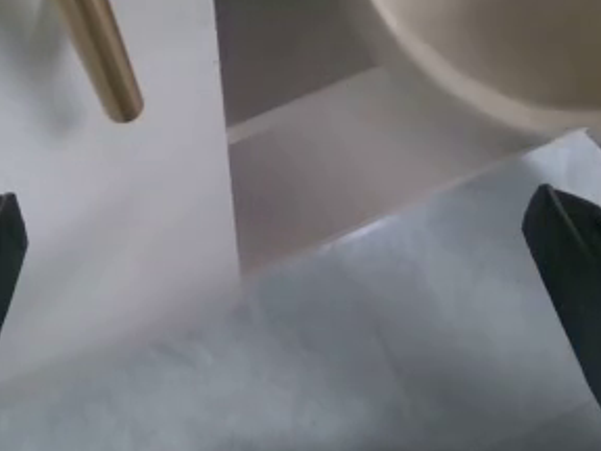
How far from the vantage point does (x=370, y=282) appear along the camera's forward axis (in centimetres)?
70.4

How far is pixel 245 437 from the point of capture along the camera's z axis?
0.657 meters

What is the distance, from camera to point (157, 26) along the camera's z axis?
0.202m

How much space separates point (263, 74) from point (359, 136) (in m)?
0.289

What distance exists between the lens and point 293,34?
345 mm

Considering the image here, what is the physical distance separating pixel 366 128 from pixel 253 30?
0.288 metres

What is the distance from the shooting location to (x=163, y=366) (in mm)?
669

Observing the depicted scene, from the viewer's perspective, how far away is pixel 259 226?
591mm

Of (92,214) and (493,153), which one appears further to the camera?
(493,153)

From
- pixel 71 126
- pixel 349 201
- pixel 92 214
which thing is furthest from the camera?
pixel 349 201

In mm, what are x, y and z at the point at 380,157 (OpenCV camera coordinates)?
(70, -60, 615)

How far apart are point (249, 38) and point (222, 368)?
0.408 m

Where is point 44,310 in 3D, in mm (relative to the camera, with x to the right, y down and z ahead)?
(-147, 49, 384)

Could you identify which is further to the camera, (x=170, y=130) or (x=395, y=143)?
(x=395, y=143)

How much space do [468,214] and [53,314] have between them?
469 millimetres

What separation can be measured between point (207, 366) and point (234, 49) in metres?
0.406

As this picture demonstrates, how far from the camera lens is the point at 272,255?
586 mm

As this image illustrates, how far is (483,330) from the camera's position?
2.292 feet

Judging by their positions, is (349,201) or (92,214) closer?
(92,214)

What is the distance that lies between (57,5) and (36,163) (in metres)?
0.102

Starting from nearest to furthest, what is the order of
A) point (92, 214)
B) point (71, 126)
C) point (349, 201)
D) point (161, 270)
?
1. point (71, 126)
2. point (92, 214)
3. point (161, 270)
4. point (349, 201)

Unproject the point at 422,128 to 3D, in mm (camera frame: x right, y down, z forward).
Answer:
(108, -86, 626)

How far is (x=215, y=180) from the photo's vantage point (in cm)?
33.2
